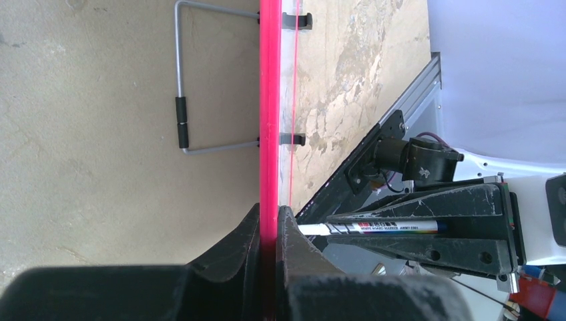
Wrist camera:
Q1. Tell me the distance between the camera and the spot at pixel <480, 53>. Measure in centimetres. Answer in a sentence.
A1. That's 60.8 cm.

Q2. From the spot at pixel <177, 81>, how far is the spot at pixel <3, 110>? Measure in centimetres. Tell me briefly.
A2. About 13.4 cm, straight-line.

Q3. Looking at this photo, what's the depth of the spot at pixel <165, 243>? Measure in centimetres. Tell me briefly.
A3. Roughly 32.4 cm.

